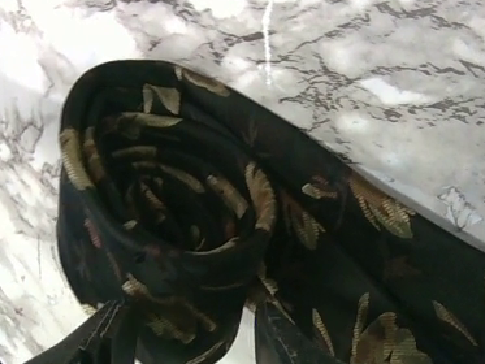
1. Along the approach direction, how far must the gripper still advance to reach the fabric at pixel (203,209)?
4.2 centimeters
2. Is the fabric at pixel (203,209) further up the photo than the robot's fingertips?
yes
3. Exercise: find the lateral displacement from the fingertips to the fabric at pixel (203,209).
0.3 centimeters to the right
